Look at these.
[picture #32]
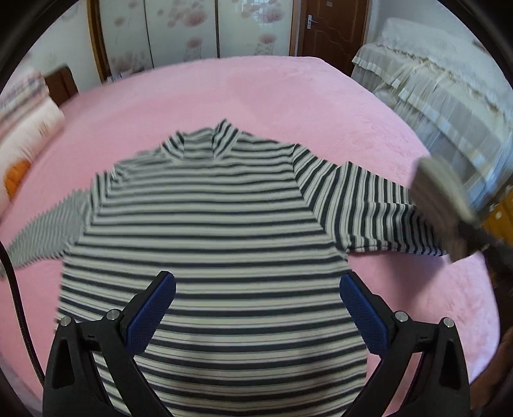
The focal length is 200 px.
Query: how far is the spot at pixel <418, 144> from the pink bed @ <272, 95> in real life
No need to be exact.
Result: 492 millimeters.
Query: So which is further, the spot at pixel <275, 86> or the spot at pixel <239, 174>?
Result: The spot at pixel <275, 86>.
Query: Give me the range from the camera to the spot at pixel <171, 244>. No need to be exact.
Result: 239 millimeters.
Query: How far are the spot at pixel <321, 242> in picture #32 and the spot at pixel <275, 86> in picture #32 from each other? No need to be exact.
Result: 582 millimeters.
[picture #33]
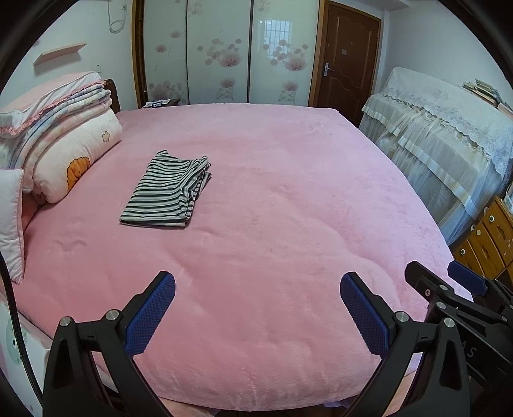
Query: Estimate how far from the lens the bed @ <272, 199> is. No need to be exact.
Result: 596 millimeters.
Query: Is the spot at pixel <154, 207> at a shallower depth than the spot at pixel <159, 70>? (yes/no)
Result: Yes.
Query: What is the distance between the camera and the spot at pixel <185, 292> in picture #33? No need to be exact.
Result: 368 millimeters.
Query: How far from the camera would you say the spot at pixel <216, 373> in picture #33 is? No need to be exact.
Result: 257 millimeters.
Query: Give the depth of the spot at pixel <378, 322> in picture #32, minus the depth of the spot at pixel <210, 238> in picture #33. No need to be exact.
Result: -407 millimeters.
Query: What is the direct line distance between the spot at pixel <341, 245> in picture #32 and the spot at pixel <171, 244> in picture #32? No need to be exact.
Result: 226 millimeters.
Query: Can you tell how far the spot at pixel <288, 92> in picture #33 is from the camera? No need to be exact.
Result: 1977 millimeters.
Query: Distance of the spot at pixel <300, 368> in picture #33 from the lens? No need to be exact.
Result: 273 millimeters.
